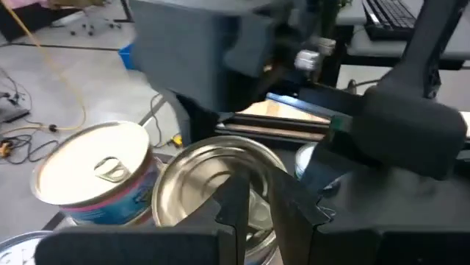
Input: Suppose the silver lid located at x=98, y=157 gets flicked horizontally so it leaves the picture as soon as possible. Does it go right or left?
Output: left
Input: Annotating this image, I draw a line starting at the gripper and ending at the silver lid. Does it head right or left?
Output: left
